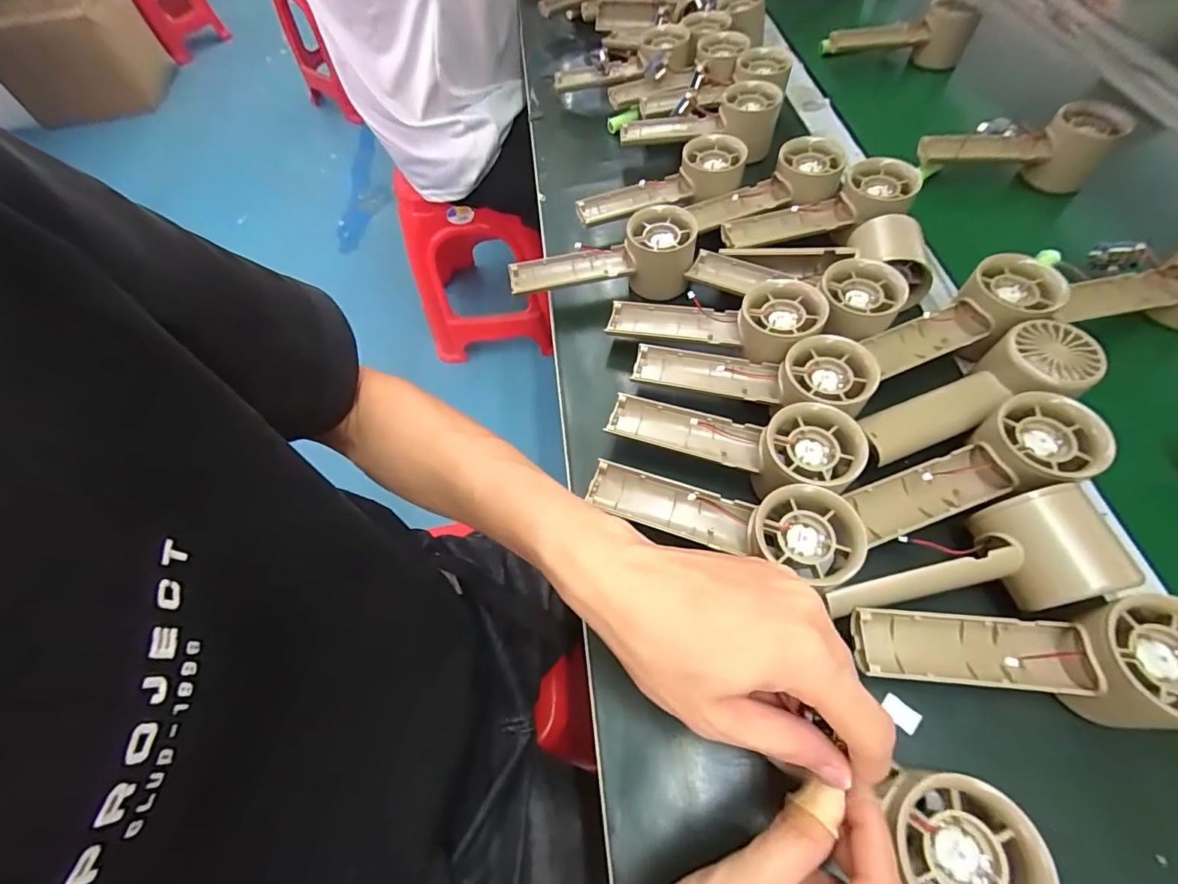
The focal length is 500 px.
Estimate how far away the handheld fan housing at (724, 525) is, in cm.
30.2
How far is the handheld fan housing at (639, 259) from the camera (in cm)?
42.6
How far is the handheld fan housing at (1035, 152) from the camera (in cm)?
46.6
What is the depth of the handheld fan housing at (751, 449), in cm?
32.6
